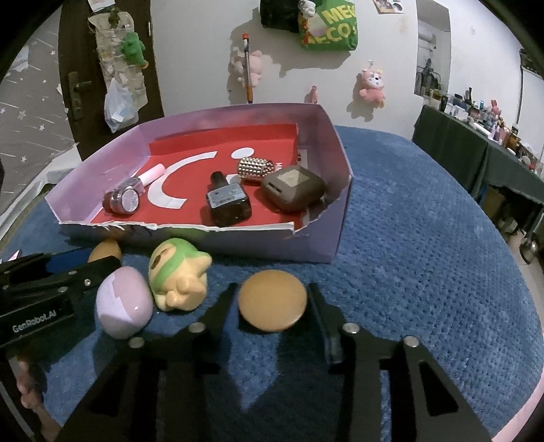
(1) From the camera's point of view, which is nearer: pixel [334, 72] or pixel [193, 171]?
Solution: pixel [193, 171]
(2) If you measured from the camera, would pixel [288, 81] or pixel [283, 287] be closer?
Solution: pixel [283, 287]
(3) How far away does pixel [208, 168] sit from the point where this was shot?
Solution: 257 millimeters
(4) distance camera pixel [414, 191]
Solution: 206 millimeters
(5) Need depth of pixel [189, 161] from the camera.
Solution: 277 millimeters
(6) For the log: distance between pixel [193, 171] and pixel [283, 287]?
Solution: 212 millimeters
